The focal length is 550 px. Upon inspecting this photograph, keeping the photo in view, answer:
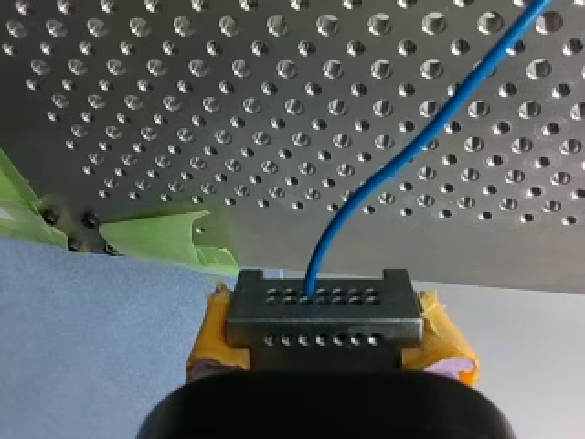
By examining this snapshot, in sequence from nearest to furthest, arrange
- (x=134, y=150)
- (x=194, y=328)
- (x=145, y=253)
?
(x=134, y=150) → (x=145, y=253) → (x=194, y=328)

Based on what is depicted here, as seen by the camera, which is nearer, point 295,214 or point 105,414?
point 295,214

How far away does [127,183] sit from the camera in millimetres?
329

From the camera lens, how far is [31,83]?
0.282m

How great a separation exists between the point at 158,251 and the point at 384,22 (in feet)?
0.704

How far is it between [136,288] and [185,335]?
0.223 feet

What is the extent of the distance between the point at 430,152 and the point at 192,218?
0.151 metres

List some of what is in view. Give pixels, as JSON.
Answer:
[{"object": "blue cable", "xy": [403, 158]}]

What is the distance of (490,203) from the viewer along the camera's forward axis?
0.909ft

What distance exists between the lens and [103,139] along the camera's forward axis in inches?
11.86

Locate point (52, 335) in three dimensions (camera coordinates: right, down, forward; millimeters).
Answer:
(-224, 108, 521)

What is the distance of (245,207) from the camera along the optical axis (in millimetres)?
324

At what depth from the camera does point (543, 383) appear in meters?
0.518

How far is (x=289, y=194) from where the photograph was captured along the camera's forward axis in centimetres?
30.5

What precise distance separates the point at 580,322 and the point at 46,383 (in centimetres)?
50.5

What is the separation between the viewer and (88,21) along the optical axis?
0.793ft

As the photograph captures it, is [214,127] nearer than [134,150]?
Yes

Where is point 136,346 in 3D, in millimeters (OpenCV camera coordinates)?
(-148, 120, 524)
